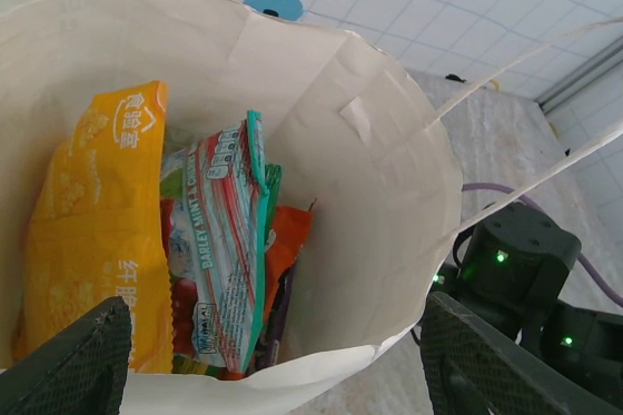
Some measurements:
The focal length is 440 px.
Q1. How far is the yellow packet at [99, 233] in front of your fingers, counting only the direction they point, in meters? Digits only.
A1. 0.080

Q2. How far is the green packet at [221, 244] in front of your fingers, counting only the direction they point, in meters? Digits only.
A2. 0.101

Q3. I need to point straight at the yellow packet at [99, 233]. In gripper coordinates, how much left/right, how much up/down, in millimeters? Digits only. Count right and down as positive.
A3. [-74, 36]

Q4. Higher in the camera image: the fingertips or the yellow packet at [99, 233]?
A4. the yellow packet at [99, 233]

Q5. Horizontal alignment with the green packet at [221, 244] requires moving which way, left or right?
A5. left

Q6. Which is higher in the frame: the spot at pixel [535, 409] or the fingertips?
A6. the fingertips

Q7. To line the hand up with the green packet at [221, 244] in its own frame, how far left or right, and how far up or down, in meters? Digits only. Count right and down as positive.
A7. [-0.025, 0.057]

